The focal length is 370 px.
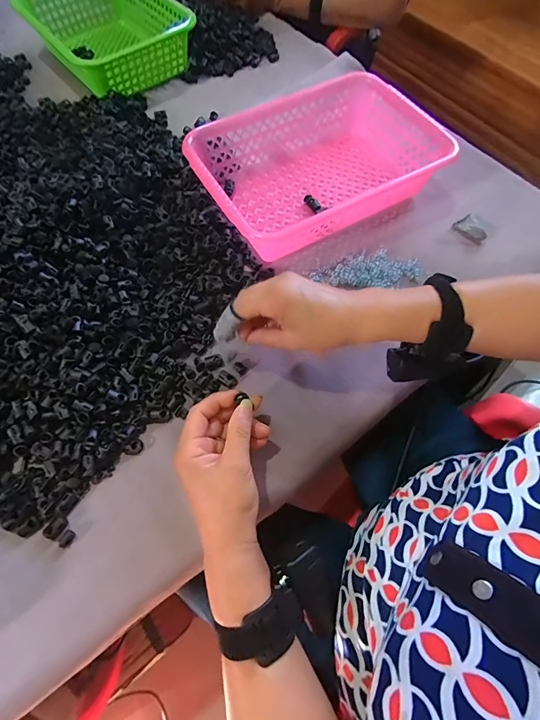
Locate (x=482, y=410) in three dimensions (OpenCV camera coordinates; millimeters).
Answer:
(267, 63, 473)

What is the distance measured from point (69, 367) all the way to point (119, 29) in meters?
0.775

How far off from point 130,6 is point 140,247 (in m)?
0.603

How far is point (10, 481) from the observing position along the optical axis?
35.3 centimetres

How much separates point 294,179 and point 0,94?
519 millimetres

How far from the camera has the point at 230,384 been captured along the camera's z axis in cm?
40.4

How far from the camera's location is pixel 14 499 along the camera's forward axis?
347 millimetres

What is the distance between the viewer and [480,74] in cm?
111.5

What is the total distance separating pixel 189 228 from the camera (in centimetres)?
46.6

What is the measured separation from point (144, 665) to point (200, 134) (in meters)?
0.694

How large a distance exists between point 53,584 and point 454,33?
170.7 cm

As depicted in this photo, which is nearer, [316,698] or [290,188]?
[316,698]

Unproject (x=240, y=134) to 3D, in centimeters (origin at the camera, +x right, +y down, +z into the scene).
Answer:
(-4.2, -31.2, 50.1)

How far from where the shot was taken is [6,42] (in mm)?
705

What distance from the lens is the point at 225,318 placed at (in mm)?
352

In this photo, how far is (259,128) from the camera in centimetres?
51.1

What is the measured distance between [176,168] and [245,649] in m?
0.538

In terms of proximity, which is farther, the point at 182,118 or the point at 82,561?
the point at 182,118

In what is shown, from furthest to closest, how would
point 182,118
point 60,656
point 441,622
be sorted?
point 182,118 → point 60,656 → point 441,622

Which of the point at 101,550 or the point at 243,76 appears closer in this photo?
the point at 101,550

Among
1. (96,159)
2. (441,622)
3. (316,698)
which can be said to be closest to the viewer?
(441,622)

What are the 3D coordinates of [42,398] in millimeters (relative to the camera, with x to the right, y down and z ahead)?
(-230, 39, 366)

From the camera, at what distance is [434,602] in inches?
8.91
